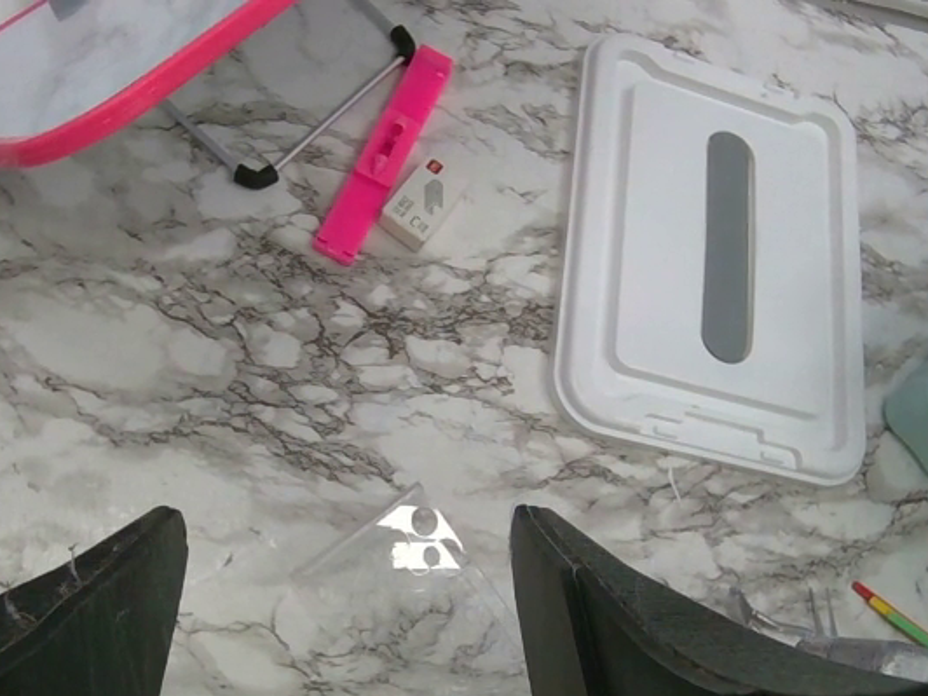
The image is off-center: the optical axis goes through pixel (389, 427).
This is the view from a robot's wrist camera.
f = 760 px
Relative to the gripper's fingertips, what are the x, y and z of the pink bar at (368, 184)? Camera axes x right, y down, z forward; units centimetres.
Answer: (-0.5, -16.3, 29.6)
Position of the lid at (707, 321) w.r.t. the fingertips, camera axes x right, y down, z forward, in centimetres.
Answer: (20.6, -8.5, 32.0)
